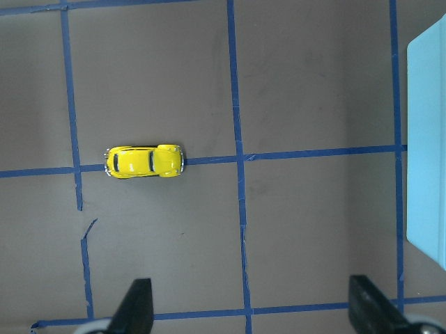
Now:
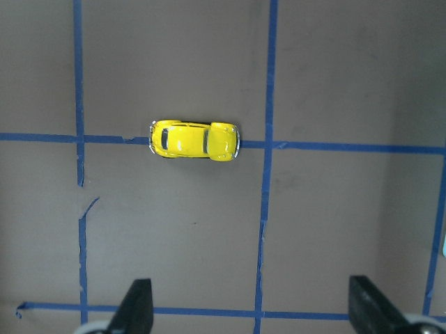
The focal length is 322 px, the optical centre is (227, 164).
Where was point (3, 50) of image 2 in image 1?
[6, 100]
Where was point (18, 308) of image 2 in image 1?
[32, 327]
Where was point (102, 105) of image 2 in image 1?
[94, 138]
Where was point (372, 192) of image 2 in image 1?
[336, 190]
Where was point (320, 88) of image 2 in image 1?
[278, 105]
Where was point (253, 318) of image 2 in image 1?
[244, 315]
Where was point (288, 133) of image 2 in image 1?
[256, 146]
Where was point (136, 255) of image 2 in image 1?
[134, 268]
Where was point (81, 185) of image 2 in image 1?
[80, 209]
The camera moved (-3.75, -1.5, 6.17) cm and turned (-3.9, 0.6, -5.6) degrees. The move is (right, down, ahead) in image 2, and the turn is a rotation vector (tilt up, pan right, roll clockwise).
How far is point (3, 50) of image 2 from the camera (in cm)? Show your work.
In image 1: (6, 100)
Lens distortion: small
Without the rotation = (6, 100) rotated by (3.9, -0.6, 5.6) degrees = (5, 54)
Parallax in y = 54 - 50 = 4 px, too small to triangulate
Estimated depth ≈ 40.5 cm
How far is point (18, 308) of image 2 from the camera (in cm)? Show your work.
In image 1: (32, 327)
Lens distortion: small
Without the rotation = (32, 327) rotated by (3.9, -0.6, 5.6) degrees = (20, 282)
Parallax in y = 282 - 308 = -26 px
Pixels from centre = 282 - 164 = 118 px
Depth = (focal length · move down - pixels from centre · move ahead) / parallax = (322 · (-1.5) - 118 · 6.17) / (-26) = (-483 - 728.06) / (-26) = -1211.06 / (-26) = 46.6 cm
